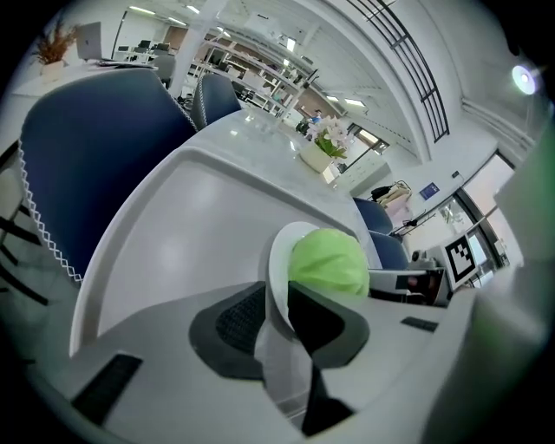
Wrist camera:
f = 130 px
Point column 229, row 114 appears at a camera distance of 36.4 centimetres.
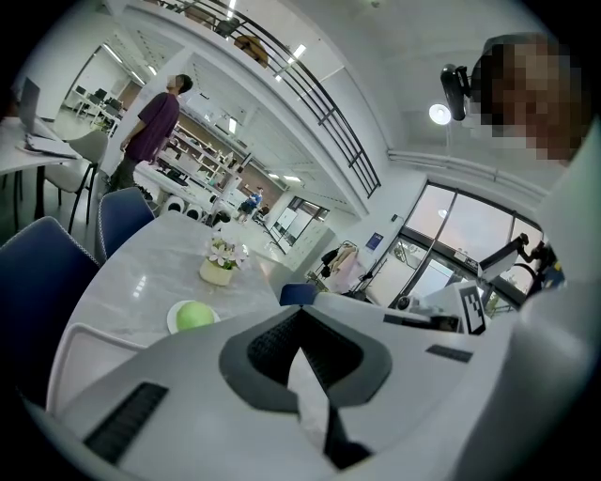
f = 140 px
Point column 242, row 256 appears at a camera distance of 50.6 centimetres.
